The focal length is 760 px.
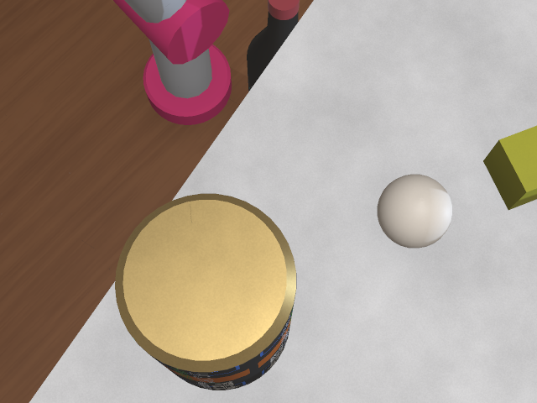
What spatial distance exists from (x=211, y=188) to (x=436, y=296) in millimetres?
139

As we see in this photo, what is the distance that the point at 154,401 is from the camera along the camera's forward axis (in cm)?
39.8

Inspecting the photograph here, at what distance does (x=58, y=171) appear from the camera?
38.55 inches

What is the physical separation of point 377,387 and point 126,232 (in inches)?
23.84

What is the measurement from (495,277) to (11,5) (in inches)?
33.77

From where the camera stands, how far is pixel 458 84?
0.45 meters

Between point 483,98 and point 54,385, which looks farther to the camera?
point 483,98

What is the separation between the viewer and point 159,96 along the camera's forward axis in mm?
973

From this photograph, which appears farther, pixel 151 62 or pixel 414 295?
pixel 151 62

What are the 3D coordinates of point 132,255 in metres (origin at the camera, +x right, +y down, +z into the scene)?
(-0.055, 0.022, 0.309)

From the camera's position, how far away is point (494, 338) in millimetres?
407

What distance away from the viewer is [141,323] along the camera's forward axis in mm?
300

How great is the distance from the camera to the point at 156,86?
978 mm

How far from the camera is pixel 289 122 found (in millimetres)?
446

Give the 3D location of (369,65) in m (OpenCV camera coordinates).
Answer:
(0.061, -0.082, 0.457)

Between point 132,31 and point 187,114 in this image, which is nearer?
point 187,114

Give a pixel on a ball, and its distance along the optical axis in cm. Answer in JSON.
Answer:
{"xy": [414, 211], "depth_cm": 38.9}

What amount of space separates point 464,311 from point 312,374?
0.293 feet
